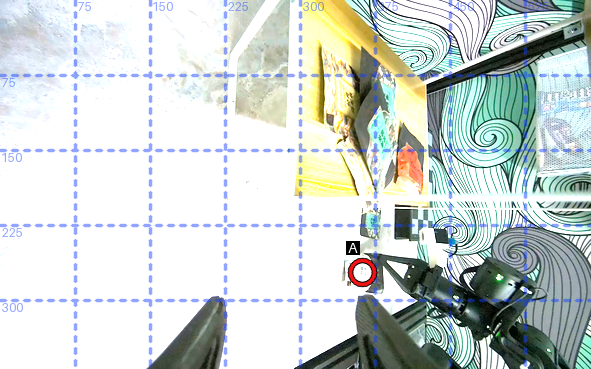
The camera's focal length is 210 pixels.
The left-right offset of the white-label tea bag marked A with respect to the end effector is 0.16 metres to the right.
